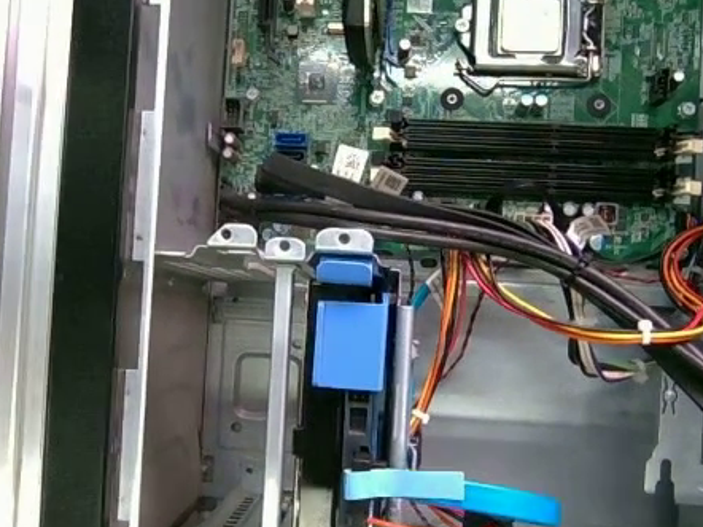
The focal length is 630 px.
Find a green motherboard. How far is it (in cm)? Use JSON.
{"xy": [291, 78], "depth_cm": 33.4}
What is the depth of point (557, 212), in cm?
31.3
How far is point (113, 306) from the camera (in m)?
0.18
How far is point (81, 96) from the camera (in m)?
0.18
